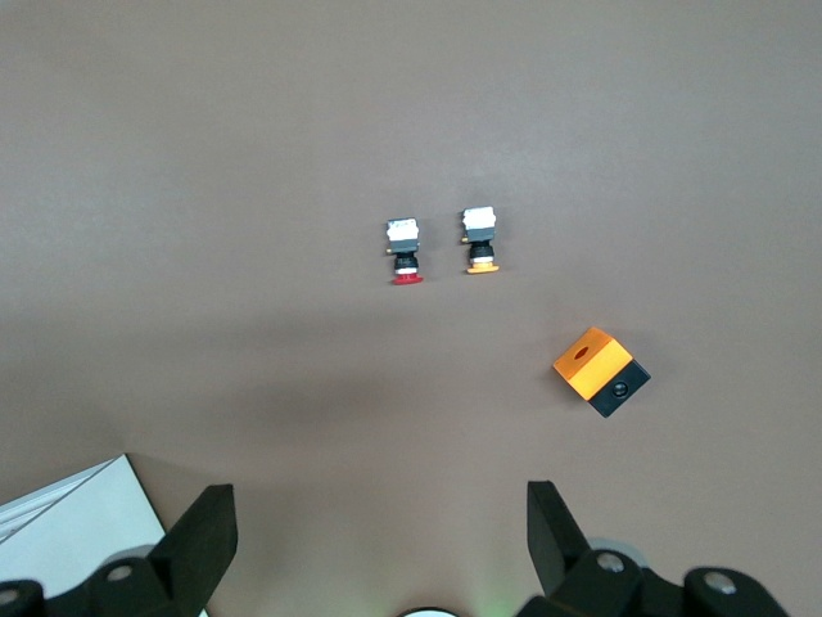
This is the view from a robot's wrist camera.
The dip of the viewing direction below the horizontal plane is 80 deg.
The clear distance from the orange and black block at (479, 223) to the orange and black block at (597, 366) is 13.2 centimetres.
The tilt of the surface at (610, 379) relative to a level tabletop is 1 deg.
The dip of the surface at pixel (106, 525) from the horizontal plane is 89 deg.
